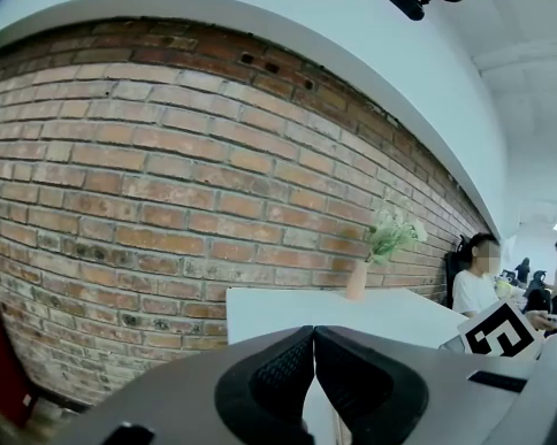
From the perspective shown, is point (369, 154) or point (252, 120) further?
point (369, 154)

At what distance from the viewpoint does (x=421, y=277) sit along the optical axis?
2.348 ft

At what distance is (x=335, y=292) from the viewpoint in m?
0.522

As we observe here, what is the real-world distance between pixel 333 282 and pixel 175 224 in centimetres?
49.1

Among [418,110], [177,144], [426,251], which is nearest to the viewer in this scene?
[177,144]

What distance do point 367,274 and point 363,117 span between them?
57.7cm

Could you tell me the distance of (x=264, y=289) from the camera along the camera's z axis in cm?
47.0

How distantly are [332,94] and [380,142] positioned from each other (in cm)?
24.3

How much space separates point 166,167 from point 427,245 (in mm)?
1111

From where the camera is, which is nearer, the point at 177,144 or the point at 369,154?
the point at 177,144

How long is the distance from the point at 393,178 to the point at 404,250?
32.6 cm

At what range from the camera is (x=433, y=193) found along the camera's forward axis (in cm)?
68.0

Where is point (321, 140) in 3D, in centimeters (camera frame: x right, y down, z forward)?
(12.0, -24.5, 48.6)

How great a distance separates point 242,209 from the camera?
0.442 metres

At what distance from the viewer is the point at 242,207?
1.448 feet

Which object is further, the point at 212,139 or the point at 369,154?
the point at 369,154

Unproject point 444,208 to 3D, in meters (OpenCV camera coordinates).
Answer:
(0.945, -0.109, 0.733)

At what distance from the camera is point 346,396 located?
5.6 centimetres

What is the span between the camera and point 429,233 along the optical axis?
0.698m

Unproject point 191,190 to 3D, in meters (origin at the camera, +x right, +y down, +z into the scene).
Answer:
(-0.206, -0.078, 0.405)

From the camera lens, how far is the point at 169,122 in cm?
37.4

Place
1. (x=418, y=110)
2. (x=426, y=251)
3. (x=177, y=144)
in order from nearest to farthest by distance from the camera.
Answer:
(x=177, y=144)
(x=418, y=110)
(x=426, y=251)

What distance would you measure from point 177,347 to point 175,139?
554 millimetres
